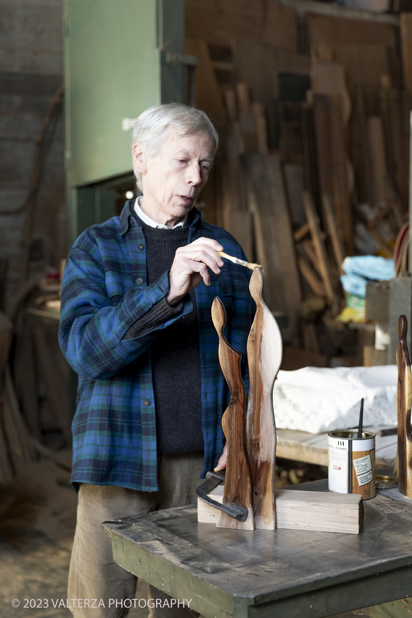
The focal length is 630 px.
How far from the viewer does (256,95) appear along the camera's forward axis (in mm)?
5684

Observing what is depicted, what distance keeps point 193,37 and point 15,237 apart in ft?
7.69

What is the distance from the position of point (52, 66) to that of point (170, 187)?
4.16 m

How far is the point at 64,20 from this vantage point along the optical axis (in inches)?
145

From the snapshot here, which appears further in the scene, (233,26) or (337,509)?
(233,26)

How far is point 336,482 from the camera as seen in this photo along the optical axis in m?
1.33

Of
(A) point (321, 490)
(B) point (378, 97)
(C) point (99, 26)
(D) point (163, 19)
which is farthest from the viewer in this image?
(B) point (378, 97)

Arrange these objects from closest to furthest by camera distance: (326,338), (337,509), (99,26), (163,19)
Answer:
1. (337,509)
2. (163,19)
3. (99,26)
4. (326,338)

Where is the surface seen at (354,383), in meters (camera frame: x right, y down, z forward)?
(0.46, 0.23, 1.94)

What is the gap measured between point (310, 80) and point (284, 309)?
2256mm

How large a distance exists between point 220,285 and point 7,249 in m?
3.89

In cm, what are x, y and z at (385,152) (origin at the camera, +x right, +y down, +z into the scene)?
(164, -143, 573)

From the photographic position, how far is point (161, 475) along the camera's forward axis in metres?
1.61

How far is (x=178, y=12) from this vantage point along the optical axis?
8.92 feet

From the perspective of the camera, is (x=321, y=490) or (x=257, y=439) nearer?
(x=257, y=439)

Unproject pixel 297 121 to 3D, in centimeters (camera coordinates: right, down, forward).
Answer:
(81, -165, 554)

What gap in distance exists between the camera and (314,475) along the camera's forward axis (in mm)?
2799

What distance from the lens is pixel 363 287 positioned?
330cm

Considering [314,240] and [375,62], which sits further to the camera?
[375,62]

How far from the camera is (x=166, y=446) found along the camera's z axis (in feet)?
5.07

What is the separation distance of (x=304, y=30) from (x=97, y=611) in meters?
5.73

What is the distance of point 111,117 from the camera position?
124 inches

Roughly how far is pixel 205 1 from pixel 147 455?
5.09 metres
